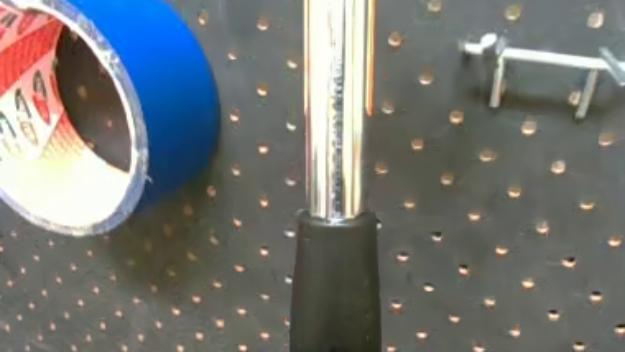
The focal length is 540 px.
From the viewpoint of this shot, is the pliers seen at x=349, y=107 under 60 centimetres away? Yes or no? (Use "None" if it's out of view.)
None

If I'm looking through this camera, how far away is the blue tape roll seen at x=81, y=81, in centimetres? (Use "None" if it's out of view.)
24.9 centimetres.

Please report the distance between the lens and point x=439, y=213. Give it in centimetres.
21.3 centimetres.

How far does the chrome shaft lie from the point of view of this shot, in centimetres? (Use "None" if it's out of view.)
7.8 centimetres.

At what distance from the camera does point x=472, y=160 appear, in centimetres?
20.0 centimetres.

